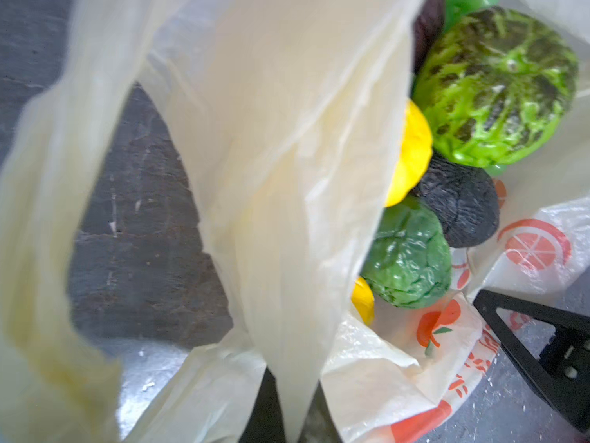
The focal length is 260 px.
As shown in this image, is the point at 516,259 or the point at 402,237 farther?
the point at 516,259

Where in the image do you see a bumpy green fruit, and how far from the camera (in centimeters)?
[493,85], 11.6 centimeters

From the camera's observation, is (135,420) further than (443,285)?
No

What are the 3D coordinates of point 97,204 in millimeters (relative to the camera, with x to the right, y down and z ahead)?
(-85, -7, 111)

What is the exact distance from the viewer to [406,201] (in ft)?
0.45

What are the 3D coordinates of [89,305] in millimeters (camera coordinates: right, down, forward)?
(-87, 33, 111)

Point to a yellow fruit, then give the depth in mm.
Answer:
(410, 153), 111 mm

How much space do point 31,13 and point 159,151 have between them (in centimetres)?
6.5

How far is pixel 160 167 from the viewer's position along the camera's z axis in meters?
0.12

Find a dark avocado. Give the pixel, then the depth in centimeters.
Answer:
(460,210), 15.6 centimeters

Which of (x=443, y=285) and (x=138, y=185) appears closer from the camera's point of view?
(x=138, y=185)

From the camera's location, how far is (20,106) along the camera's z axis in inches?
3.87

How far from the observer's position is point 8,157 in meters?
0.10

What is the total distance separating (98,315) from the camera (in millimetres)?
113

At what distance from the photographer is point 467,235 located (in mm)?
162

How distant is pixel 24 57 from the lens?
98 mm

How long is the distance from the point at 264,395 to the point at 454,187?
0.14 meters

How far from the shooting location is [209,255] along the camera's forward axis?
134 mm

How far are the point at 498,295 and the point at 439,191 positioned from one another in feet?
0.36

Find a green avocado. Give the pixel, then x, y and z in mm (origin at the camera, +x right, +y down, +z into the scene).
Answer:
[408,263], at (58, 20, 137)
